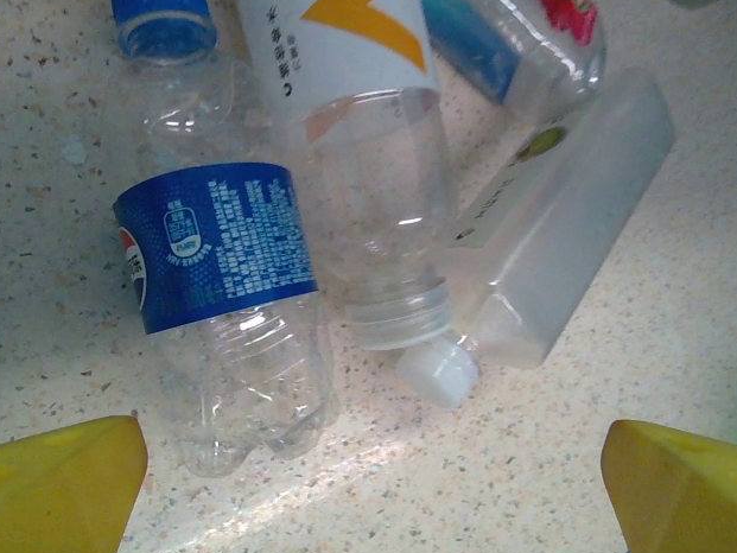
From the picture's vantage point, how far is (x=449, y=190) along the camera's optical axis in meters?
0.18

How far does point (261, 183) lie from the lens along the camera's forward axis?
0.14 metres

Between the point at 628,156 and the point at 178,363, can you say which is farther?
the point at 628,156

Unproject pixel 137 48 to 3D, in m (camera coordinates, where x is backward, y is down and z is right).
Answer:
(-0.143, -0.072, -0.073)

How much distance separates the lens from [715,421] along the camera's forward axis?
35.9 cm

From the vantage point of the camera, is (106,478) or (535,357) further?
(535,357)

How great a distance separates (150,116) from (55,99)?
0.05m

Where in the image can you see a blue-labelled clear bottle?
(217, 245)

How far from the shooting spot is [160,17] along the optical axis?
142mm

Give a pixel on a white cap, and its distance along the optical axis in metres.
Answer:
(439,372), 0.180 metres

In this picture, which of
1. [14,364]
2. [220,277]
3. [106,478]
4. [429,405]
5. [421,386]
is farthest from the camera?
[429,405]

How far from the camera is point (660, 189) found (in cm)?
34.4

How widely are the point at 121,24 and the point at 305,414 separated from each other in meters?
0.13

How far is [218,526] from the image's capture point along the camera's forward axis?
0.567ft

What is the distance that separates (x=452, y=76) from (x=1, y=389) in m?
0.24

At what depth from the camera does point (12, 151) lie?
0.15m

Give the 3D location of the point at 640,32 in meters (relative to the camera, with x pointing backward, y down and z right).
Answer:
(-0.346, -0.184, 0.205)

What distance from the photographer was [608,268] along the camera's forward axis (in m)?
0.30

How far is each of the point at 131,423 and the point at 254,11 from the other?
13.5 centimetres
